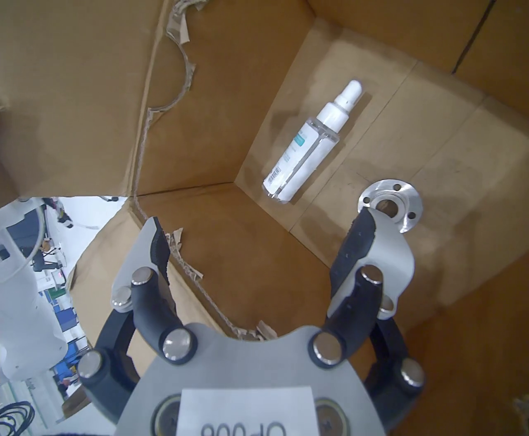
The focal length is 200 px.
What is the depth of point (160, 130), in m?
0.168
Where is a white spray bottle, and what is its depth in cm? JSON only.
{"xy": [316, 138], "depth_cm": 18.6}
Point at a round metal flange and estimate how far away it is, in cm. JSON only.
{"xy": [394, 197], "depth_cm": 18.5}
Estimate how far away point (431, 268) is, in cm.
18.3
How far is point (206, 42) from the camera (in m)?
0.145
